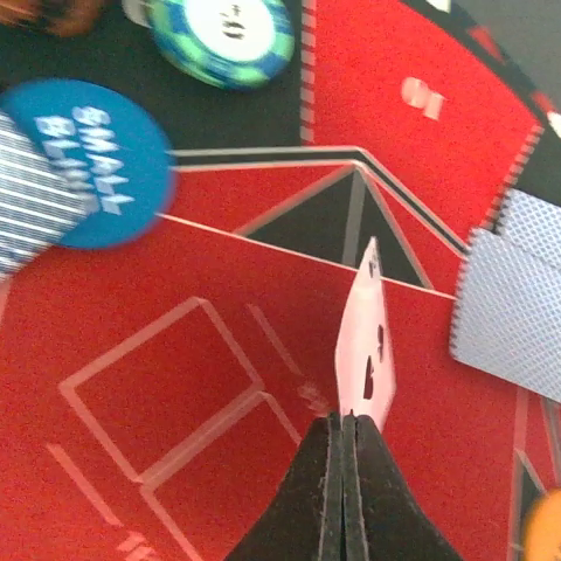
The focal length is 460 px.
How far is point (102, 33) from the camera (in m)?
0.138
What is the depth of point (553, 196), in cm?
23.6
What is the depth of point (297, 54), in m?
0.171
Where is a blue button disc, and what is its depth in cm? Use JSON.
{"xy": [102, 143], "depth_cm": 13.0}
